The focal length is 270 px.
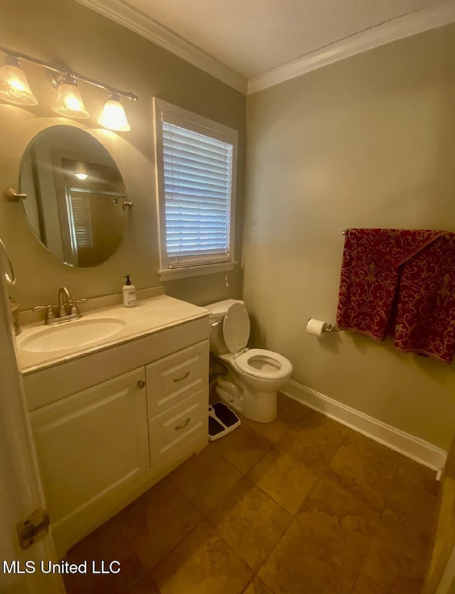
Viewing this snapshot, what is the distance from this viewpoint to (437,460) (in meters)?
1.60

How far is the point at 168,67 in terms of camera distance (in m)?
1.61

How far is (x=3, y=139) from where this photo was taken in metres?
1.14

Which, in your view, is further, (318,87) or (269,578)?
(318,87)

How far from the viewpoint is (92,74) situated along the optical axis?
4.37 feet

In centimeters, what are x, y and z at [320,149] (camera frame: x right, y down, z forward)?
(62, -98, 178)

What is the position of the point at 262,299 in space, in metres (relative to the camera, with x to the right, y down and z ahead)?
(0.30, 0.02, 2.30)

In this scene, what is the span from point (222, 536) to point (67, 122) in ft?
6.92

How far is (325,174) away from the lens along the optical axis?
5.85 feet

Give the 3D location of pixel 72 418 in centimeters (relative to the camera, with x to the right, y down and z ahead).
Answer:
(-62, 48, 106)

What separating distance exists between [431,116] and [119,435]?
222 cm

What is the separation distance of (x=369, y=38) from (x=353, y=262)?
1.24 meters

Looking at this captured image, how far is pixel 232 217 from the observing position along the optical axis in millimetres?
2197

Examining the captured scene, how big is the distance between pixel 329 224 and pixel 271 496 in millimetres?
1669

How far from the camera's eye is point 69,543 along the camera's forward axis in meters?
1.16

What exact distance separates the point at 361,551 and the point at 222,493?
0.68m

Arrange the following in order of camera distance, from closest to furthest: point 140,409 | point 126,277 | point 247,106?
point 140,409
point 126,277
point 247,106

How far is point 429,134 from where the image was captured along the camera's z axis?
4.61 ft

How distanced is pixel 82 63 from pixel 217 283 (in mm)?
1519

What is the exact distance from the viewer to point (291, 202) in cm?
197

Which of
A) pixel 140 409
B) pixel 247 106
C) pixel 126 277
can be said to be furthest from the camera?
pixel 247 106

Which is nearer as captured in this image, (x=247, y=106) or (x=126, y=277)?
(x=126, y=277)
